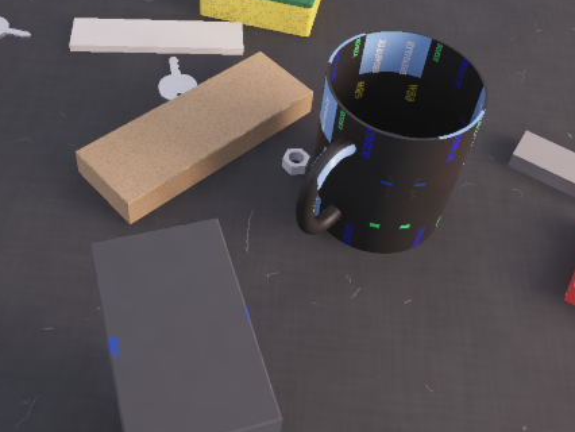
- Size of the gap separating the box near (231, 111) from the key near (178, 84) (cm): 0.7 cm
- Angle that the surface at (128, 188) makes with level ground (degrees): 0 deg
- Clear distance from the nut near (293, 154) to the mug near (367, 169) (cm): 0.7 cm
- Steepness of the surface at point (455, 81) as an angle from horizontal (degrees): 90 deg
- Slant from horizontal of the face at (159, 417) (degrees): 0 deg
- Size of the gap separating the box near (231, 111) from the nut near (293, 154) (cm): 2.1 cm
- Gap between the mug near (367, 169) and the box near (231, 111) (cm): 4.1 cm
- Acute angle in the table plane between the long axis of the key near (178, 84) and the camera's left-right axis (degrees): 79 deg
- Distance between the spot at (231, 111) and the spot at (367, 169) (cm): 13.3 cm
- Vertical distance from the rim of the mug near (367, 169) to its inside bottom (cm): 10.3 cm
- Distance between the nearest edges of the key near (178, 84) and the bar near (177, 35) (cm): 0.7 cm
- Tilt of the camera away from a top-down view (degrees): 38 deg
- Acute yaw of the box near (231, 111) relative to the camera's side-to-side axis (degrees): 44 deg
